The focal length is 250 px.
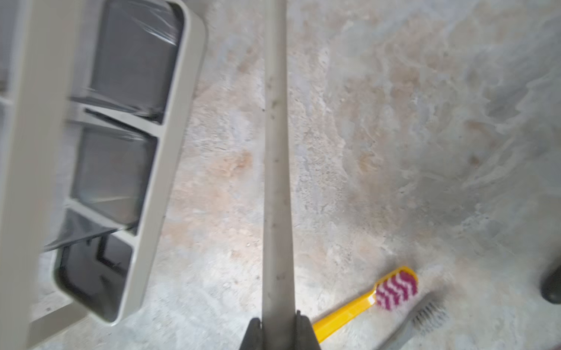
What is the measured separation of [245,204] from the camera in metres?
0.177

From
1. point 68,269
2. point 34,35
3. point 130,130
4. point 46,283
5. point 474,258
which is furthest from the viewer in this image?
point 46,283

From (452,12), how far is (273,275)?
15.9cm

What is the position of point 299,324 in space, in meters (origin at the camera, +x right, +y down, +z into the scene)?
(0.006, 0.048, 0.083)

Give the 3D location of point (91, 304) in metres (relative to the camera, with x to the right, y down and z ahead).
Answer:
(-0.155, 0.099, 0.199)

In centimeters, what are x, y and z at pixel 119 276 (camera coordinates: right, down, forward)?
(-12.5, 7.4, 19.1)

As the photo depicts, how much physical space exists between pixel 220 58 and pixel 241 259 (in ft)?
0.439

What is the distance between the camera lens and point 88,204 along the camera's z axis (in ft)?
0.486

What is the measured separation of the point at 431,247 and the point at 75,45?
0.647ft

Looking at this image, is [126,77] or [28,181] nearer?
[28,181]

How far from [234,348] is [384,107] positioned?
18.7 centimetres

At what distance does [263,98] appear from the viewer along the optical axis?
0.170 meters

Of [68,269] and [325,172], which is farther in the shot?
[68,269]

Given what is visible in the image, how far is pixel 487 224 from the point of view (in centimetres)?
13.7

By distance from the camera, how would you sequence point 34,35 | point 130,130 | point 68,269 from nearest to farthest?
point 34,35 < point 130,130 < point 68,269

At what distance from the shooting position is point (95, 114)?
139mm

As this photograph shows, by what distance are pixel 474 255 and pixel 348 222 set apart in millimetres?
69

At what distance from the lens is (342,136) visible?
0.158 meters

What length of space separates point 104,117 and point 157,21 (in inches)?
2.40

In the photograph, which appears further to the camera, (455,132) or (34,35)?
(455,132)

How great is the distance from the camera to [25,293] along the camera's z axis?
11.2cm

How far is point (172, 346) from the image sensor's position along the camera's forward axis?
198mm

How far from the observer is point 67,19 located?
0.098m
